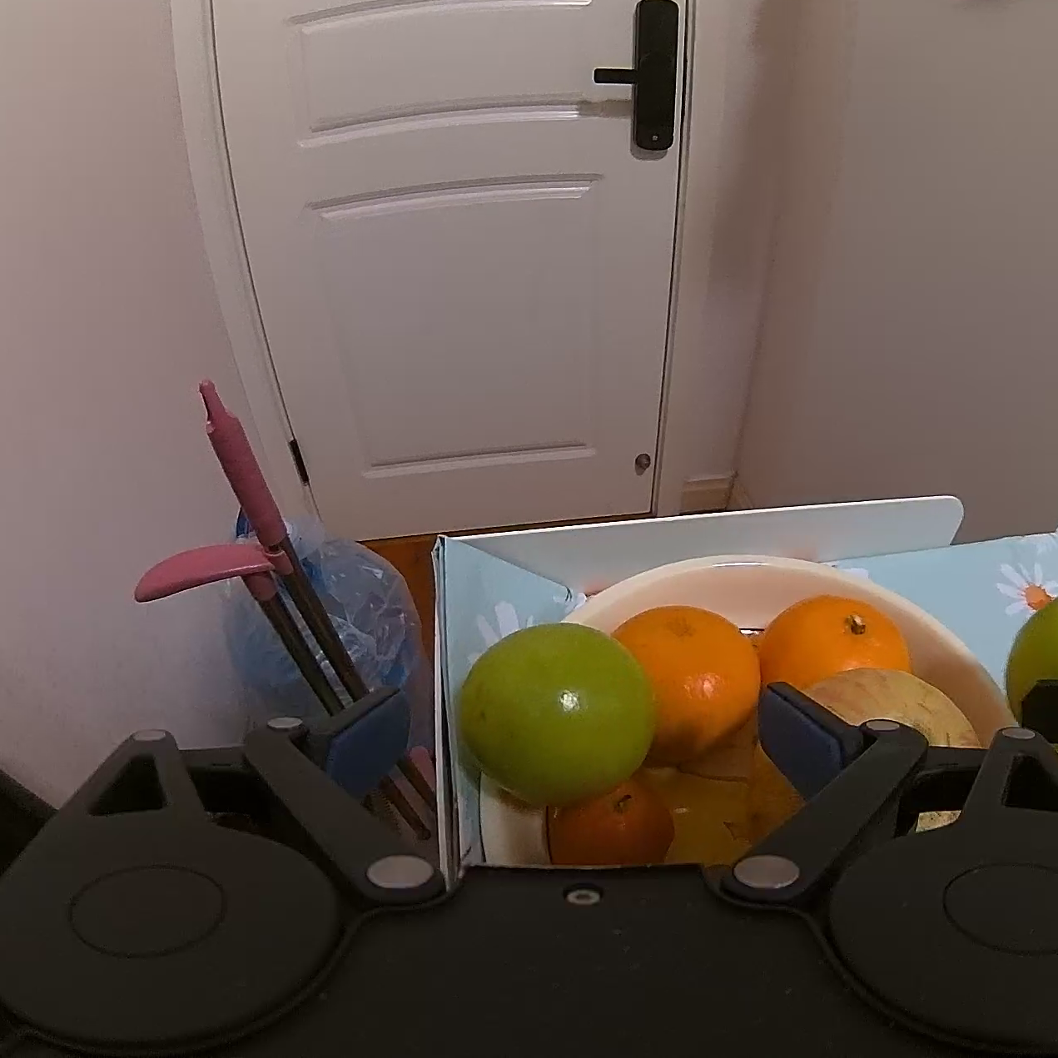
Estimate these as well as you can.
[request] At what distance from the camera does the green fruit at 557,713 appear? Answer in millimeters. Number only.
[reply] 153
